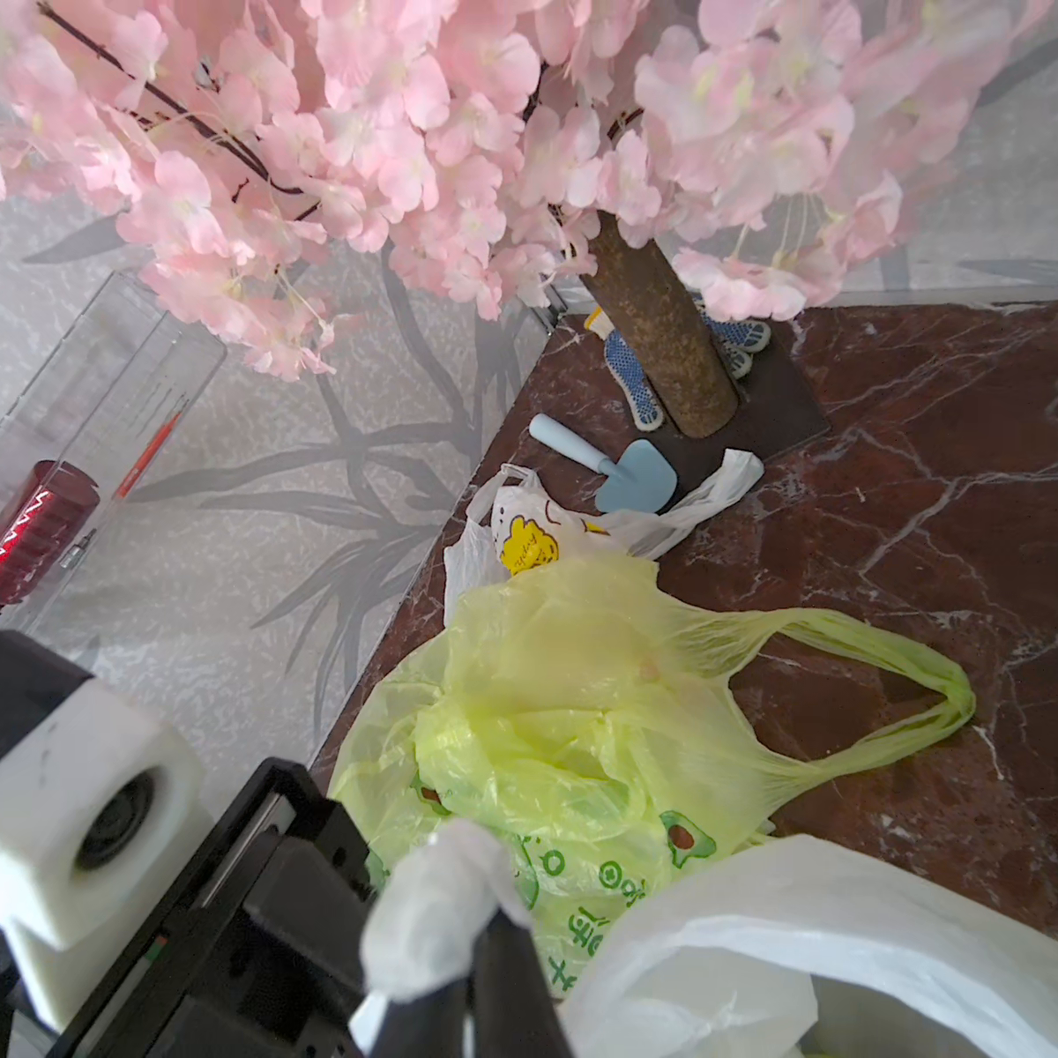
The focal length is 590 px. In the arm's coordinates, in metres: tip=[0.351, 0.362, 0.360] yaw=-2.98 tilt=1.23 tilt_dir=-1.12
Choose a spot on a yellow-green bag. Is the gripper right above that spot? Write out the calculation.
Yellow-green bag: pixel (562, 725)
Going straight down, the gripper lands at: (717, 940)
Offset right in the picture ≈ -0.140 m
Offset up in the picture ≈ 0.142 m
Picture right, in the arm's axes = (cos(yaw), sin(yaw)) = (cos(-2.98), sin(-2.98)) = (-0.987, -0.161)
Picture up, in the arm's axes = (-sin(yaw), cos(yaw)) = (0.161, -0.987)
Move = offset right * picture right + offset up * picture up = -0.140 * (-0.987, -0.161) + 0.142 * (0.161, -0.987) = (0.161, -0.118) m
New position = tip + move = (0.351, 0.362) + (0.161, -0.118) = (0.512, 0.244) m
Length of the move = sqrt(0.161^2 + (-0.118)^2) = 0.200 m
Lined up (within 0.02 m)? 0.200 >= 0.02, so no
